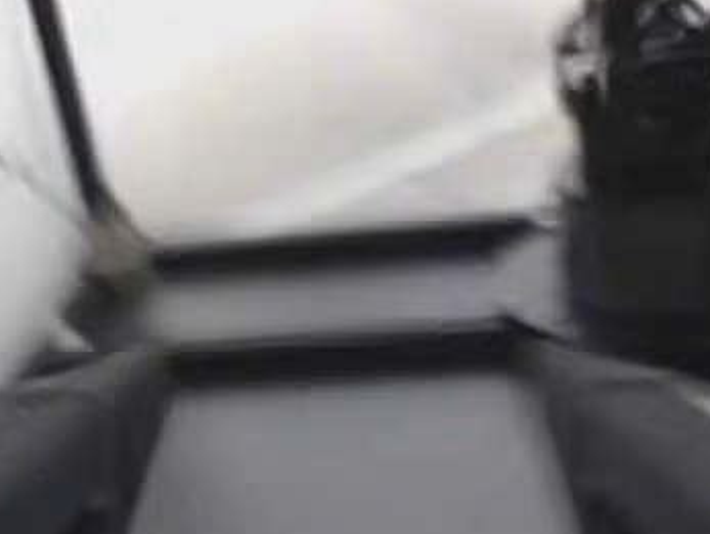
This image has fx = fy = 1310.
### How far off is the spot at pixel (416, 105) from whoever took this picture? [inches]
44 in

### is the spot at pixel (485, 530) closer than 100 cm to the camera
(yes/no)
yes

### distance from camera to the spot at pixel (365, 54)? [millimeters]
1085 mm

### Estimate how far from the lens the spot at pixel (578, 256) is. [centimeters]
75 cm

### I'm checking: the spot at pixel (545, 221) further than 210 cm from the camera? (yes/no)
no

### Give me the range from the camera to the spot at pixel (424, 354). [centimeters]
79 cm

